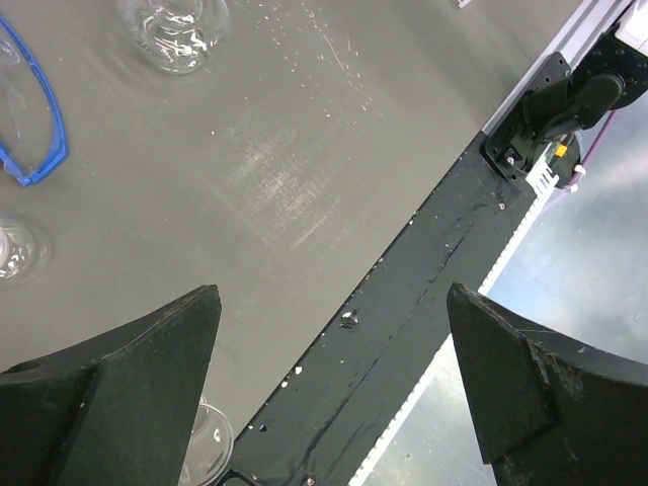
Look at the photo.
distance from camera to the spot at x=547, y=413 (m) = 0.079
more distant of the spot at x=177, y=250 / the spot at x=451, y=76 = spot at x=451, y=76
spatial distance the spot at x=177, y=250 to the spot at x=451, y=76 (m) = 0.351
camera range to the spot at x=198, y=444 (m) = 0.319
